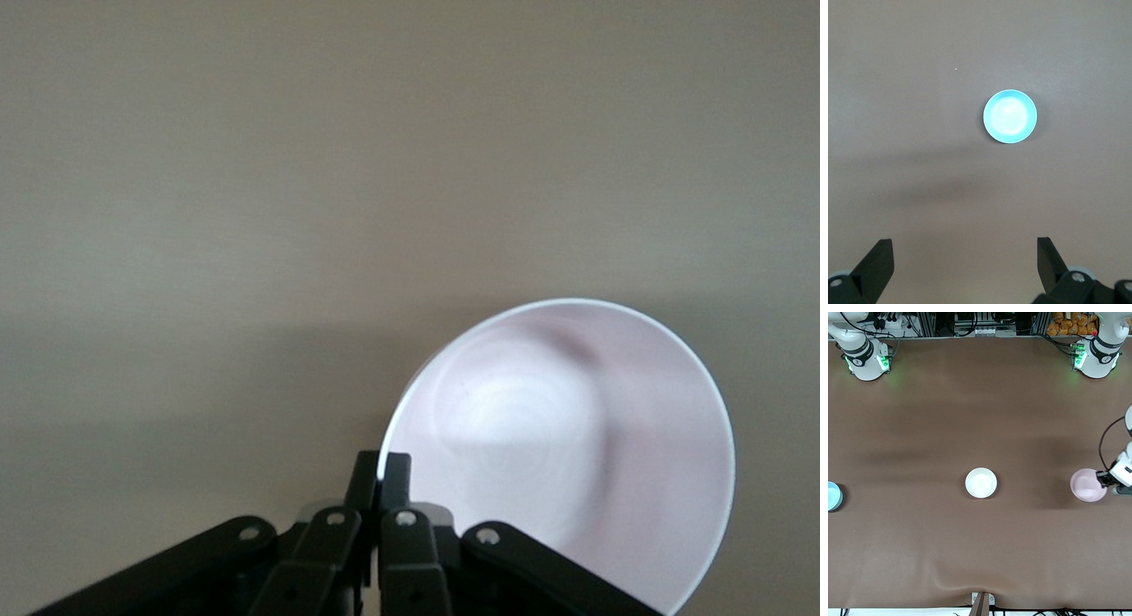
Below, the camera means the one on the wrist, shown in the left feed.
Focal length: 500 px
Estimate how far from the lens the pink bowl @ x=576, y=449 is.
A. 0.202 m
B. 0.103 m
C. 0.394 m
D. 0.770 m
A. 0.202 m

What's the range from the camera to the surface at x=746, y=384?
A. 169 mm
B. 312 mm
B. 312 mm

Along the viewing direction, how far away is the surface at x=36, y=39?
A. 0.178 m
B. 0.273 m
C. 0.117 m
B. 0.273 m

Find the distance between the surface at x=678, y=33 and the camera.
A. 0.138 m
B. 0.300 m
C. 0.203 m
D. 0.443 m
B. 0.300 m

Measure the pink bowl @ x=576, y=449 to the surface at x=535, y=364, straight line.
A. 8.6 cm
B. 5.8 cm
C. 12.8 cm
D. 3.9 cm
D. 3.9 cm

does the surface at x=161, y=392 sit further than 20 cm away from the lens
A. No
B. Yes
B. Yes

